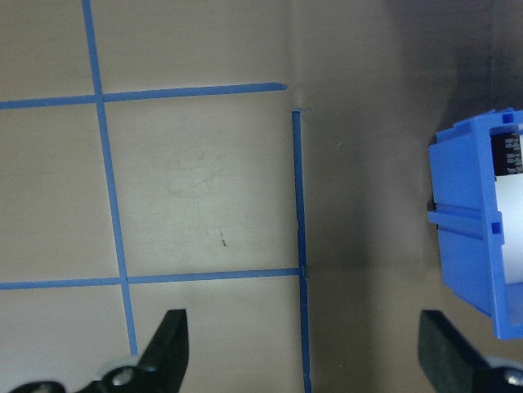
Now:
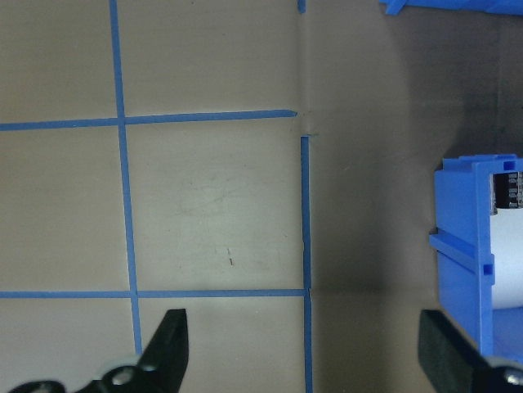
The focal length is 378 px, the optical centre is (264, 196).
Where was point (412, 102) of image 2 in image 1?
[405, 73]
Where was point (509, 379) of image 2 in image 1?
on the gripper
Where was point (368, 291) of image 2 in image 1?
[363, 267]
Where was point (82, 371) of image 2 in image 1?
[73, 361]
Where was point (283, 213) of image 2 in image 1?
[275, 191]
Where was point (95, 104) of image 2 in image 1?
[69, 81]
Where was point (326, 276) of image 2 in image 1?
[321, 253]
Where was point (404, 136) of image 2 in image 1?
[397, 108]
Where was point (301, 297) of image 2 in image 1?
[297, 276]
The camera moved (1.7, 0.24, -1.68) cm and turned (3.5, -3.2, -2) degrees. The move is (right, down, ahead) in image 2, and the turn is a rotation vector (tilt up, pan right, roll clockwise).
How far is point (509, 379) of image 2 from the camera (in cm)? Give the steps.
Same point in image 1: it moves with the camera, so can't triangulate
Depth ≈ 9.8 cm
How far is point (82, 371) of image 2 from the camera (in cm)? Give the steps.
Same point in image 1: (73, 361)
Lens distortion: small
Without the rotation = (73, 361) rotated by (-3.5, 3.2, 2) degrees = (88, 378)
Parallax in y = 378 − 371 = 7 px, too small to triangulate
Depth ≈ 54.7 cm
